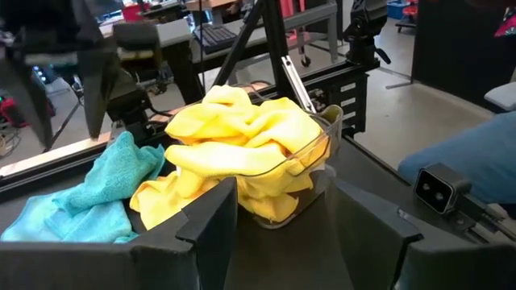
* **lateral correction for the overfull yellow basket at (326, 137):** right
* **Image up/down needed from the tool axis for the blue towel at (97, 193):** down
* **side offset from the jaws to the blue towel at (97, 193):** left by 11 inches
* **end effector approach distance the blue towel at (97, 193):** 11 inches
* **tool tip to the overfull yellow basket at (326, 137) along axis:** 8 inches
